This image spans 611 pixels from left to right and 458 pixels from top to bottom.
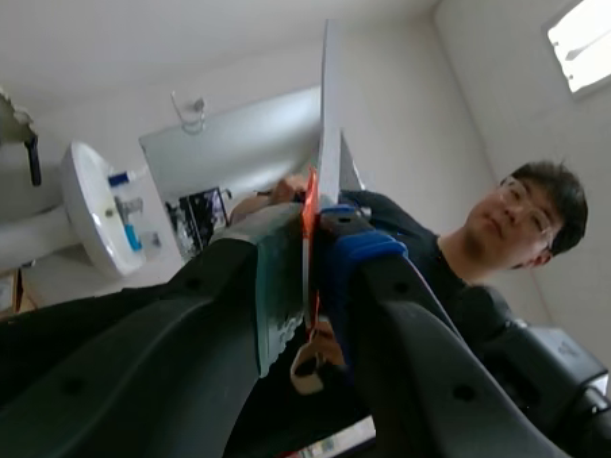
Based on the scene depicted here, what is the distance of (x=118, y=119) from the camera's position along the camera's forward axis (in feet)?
7.541

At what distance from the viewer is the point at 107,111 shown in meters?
2.292

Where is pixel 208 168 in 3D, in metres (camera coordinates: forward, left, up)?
(2.710, 0.478, 0.306)

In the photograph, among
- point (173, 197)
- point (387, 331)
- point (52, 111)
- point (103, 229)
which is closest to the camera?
point (387, 331)

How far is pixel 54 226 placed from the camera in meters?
2.013

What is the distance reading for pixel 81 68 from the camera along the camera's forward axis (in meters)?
1.991

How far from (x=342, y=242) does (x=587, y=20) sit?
1.826m

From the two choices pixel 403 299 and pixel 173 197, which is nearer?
pixel 403 299

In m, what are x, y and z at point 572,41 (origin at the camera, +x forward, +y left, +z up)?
(1.641, -0.883, 0.623)

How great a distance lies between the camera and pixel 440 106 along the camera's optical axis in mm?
2373

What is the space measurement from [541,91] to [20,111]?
1.897 m

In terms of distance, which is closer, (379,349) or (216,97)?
(379,349)

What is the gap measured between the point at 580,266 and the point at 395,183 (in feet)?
2.773

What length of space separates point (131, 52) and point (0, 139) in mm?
543

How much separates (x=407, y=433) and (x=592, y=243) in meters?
2.100

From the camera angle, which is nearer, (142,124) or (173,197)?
(142,124)

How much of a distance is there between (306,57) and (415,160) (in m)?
0.674

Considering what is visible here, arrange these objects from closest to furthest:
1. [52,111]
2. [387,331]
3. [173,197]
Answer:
[387,331]
[52,111]
[173,197]

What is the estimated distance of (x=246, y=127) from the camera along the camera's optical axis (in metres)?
2.494

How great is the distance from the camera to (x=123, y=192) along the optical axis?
227.2 centimetres

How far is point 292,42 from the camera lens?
2.285m

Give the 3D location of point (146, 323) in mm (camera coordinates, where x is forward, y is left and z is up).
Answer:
(78, 22, -13)

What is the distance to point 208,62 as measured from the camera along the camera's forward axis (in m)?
2.245
